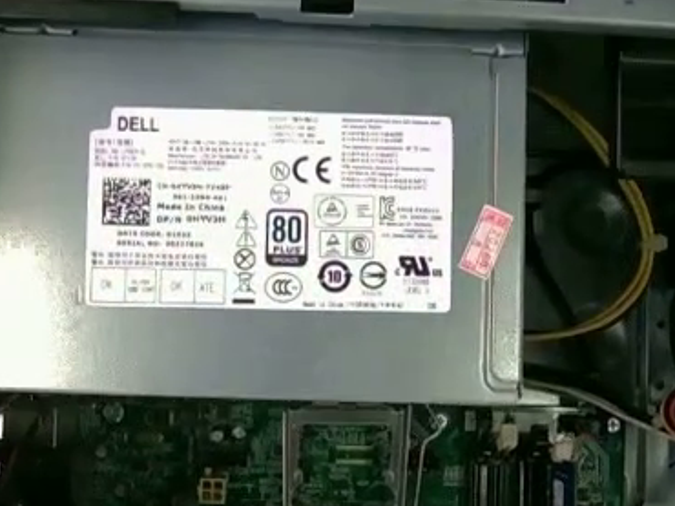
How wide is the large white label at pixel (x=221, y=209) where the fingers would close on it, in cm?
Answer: 4.2 cm.
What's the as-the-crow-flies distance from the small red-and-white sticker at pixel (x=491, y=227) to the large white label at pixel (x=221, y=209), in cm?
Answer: 5.8 cm.
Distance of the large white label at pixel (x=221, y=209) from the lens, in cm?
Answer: 15.4 cm.
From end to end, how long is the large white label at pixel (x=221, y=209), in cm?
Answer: 7.7 cm.
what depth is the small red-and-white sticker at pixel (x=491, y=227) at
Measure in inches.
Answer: 6.2 in.
